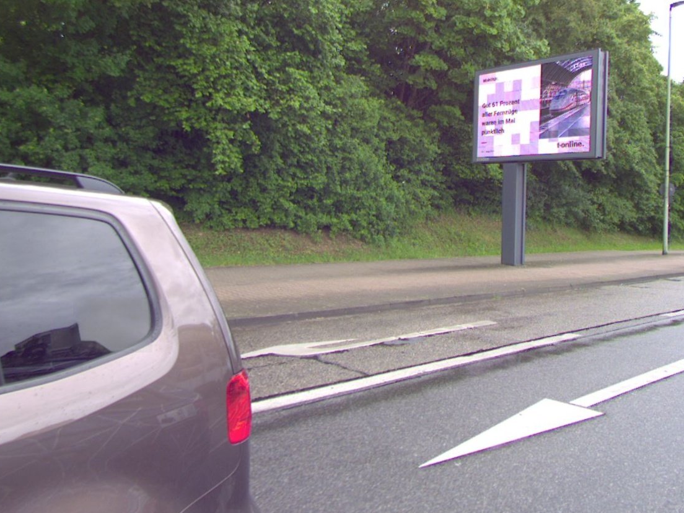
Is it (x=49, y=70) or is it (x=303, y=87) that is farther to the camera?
(x=303, y=87)

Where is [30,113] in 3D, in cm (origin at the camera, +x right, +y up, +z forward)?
(-720, 319, 1373)

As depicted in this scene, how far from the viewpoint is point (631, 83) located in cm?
2959

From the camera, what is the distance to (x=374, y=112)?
19.7m

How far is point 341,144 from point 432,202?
708 centimetres

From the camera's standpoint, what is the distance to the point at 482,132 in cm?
1887

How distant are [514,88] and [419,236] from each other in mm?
6641

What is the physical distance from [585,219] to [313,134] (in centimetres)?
1934

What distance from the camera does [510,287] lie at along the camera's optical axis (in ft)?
42.6

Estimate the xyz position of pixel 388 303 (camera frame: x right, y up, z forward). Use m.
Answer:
(0.76, -0.74, 10.44)

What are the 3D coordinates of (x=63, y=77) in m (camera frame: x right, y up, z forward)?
(-6.48, 4.00, 13.79)

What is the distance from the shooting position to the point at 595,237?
31.4 m

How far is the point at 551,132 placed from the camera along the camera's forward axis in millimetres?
17305

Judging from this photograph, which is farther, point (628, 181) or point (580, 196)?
point (628, 181)

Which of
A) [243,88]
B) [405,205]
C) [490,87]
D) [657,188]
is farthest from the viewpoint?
[657,188]

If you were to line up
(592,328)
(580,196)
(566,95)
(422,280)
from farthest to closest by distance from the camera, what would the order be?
1. (580,196)
2. (566,95)
3. (422,280)
4. (592,328)

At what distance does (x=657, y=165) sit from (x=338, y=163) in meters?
21.9

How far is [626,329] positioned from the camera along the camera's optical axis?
348 inches

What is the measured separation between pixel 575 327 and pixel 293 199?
11795 millimetres

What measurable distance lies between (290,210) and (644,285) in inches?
383

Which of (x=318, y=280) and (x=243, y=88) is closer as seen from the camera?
(x=318, y=280)

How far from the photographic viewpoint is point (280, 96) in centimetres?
1626

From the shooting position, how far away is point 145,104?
47.9 feet
